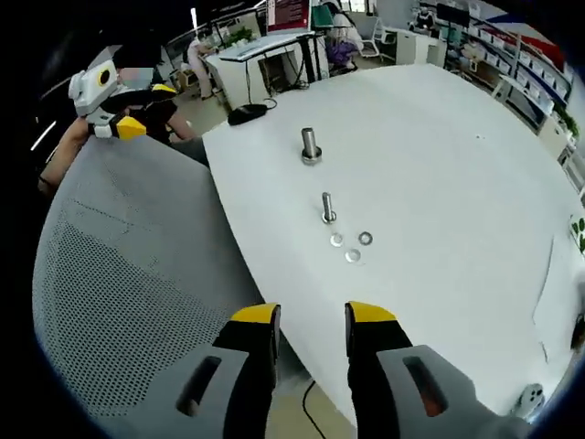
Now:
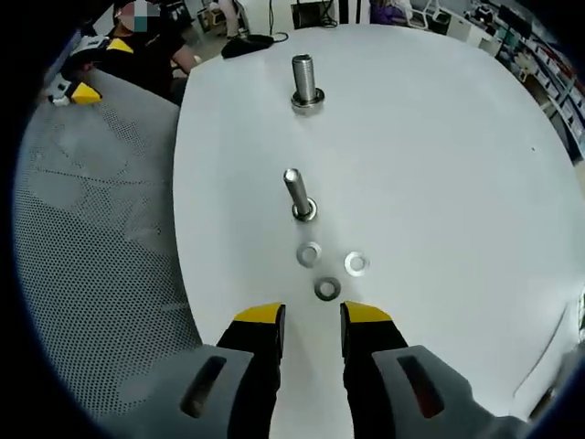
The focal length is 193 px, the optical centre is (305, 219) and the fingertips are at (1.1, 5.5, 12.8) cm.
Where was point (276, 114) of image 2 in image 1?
[290, 165]
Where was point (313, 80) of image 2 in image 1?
[314, 142]
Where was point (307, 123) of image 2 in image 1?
[314, 169]
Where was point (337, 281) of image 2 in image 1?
[357, 251]
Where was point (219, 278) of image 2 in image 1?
[283, 268]
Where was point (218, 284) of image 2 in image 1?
[282, 273]
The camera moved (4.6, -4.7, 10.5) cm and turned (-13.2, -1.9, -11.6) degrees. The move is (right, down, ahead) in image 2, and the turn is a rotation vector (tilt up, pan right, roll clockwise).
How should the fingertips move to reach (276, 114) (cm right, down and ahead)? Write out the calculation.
Same point in image 1: (290, 165)
Lens distortion: too large to triangulate
Depth: about 19.0 cm
Right of the camera: about -3.3 cm
Down from the camera: about -11.6 cm
From the fingertips = (right, down, depth) - fingertips = (-3.3, -11.6, 19.0) - (1.1, 5.5, 12.8) = (-4.4, -17.1, 6.2) cm
Between the fingers? no
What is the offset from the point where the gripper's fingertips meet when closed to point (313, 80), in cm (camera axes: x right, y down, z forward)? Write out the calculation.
Same point in image 1: (314, 142)
Lens distortion: too large to triangulate
Depth: about 14.9 cm
Right of the camera: about 0.7 cm
Down from the camera: about -13.3 cm
From the fingertips = (right, down, depth) - fingertips = (0.7, -13.3, 14.9) - (1.1, 5.5, 12.8) = (-0.4, -18.8, 2.1) cm
Between the fingers? no
